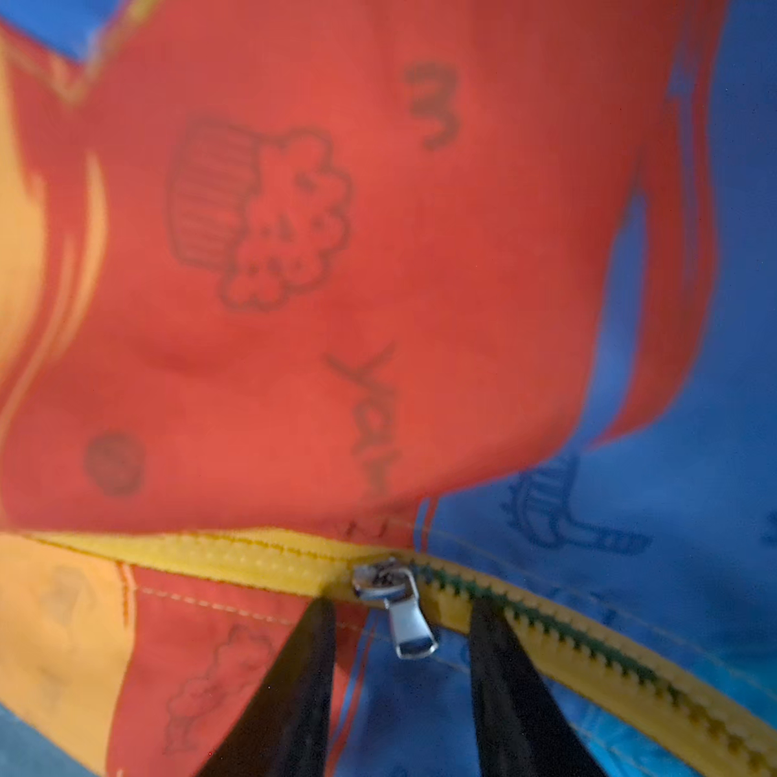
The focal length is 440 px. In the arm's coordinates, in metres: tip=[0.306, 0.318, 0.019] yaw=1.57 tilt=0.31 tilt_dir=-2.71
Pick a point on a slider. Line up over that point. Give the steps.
Slider: at (377, 579)
Spot straight below the gripper: (393, 623)
Error right in the image ≈ -0.003 m
Error up in the image ≈ 0.013 m
Image right, in the arm's axes = (cos(yaw), sin(yaw)) = (cos(1.57), sin(1.57)) = (0.001, 1.000)
Image up, in the arm's axes = (-sin(yaw), cos(yaw)) = (-1.000, 0.001)
Move = error right × image right + error up × image up = -0.003 × (0.001, 1.000) + 0.013 × (-1.000, 0.001) = (-0.013, -0.003) m
Goal = tip + move = (0.306, 0.318) + (-0.013, -0.003) = (0.293, 0.315) m
Length of the move = √((-0.013)² + (-0.003)²) = 0.013 m
Lined up to begin with (within 0.02 m)? 0.013 < 0.02, so yes
